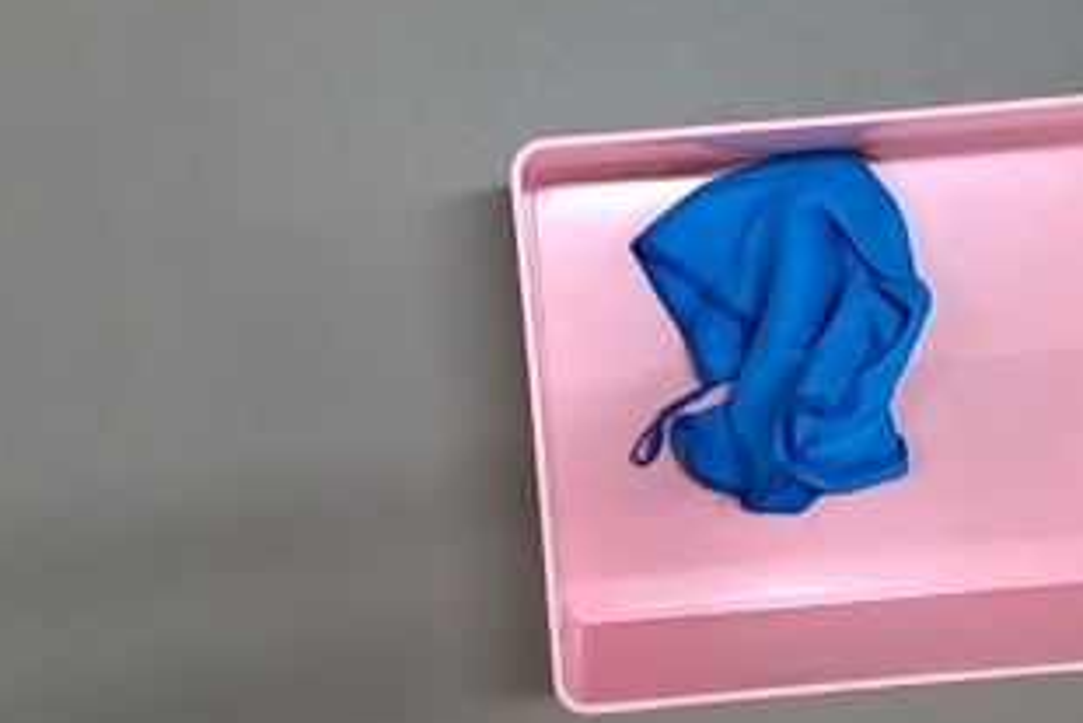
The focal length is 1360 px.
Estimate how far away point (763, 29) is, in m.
0.636
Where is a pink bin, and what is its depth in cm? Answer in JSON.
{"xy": [910, 658], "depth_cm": 60.3}
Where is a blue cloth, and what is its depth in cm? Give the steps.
Position in the image: (787, 330)
Endpoints: (680, 335), (925, 331)
Apparent span = √((925 - 680)² + (335 - 331)²) = 245 px
True span ≈ 11.0 cm
Depth = focal length × true span / apparent span = 1360 × 11.0 / 245 = 61.1 cm
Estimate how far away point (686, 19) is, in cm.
63.6
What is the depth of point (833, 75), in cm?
63.8
